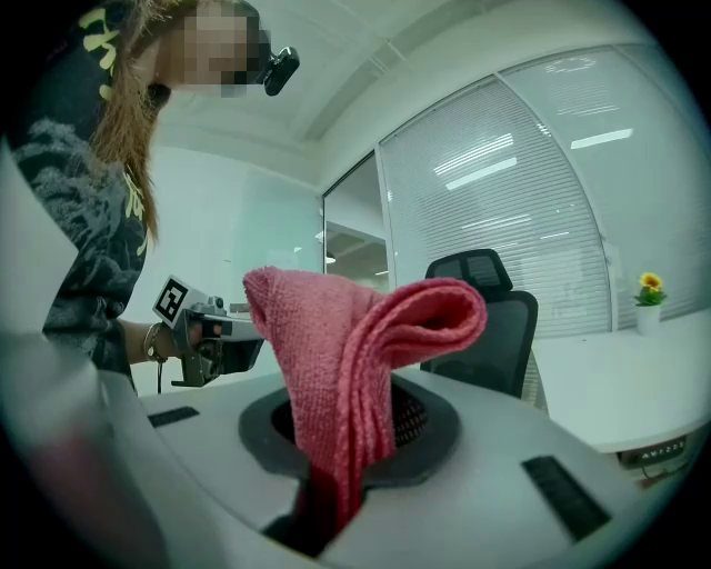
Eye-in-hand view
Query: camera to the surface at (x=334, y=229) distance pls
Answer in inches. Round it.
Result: 69 inches
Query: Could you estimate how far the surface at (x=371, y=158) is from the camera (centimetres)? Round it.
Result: 135 centimetres
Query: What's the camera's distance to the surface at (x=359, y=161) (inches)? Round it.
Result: 55 inches
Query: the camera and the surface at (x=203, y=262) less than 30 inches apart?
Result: no
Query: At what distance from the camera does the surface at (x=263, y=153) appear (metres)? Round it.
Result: 1.54 metres
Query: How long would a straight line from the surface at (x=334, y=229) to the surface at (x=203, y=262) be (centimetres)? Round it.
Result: 127 centimetres
